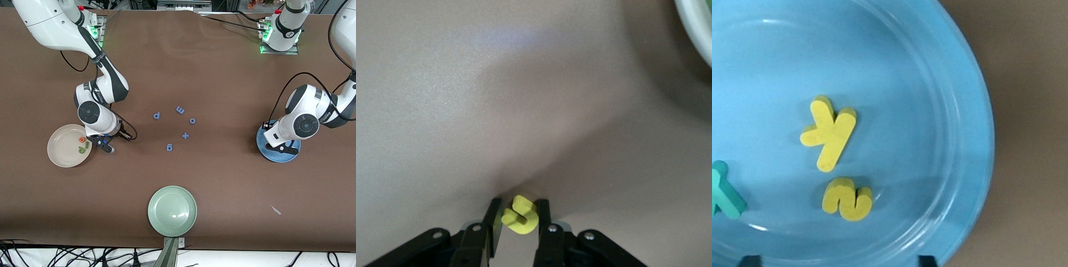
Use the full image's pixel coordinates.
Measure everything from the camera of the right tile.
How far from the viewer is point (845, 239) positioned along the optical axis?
199mm

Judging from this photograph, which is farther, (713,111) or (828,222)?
(828,222)

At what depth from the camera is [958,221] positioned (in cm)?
17.9

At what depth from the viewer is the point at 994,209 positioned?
0.205m

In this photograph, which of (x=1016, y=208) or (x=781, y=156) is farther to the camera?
(x=1016, y=208)

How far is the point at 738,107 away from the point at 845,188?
0.211 feet

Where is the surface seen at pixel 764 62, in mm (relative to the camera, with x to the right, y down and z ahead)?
(-56, -32, 161)

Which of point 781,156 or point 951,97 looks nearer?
point 951,97

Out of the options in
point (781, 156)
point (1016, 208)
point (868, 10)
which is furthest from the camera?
point (1016, 208)

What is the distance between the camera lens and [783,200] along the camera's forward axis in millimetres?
192

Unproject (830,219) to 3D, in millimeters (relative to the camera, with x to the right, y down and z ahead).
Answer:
(-31, 45, 196)

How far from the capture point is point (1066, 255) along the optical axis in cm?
21.9

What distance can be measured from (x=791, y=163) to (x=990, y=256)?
12.5 cm

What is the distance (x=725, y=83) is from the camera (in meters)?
0.165

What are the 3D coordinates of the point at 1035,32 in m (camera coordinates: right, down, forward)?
(0.063, -0.044, 0.167)

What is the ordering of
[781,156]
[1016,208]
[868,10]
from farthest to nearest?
[1016,208], [781,156], [868,10]

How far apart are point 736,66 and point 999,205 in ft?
0.493

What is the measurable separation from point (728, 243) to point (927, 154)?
0.120 m

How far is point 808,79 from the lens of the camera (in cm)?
16.5

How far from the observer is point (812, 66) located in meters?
0.163

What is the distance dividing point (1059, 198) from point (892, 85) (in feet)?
0.363

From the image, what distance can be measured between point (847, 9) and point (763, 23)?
3.7cm

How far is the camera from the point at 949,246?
0.183 meters
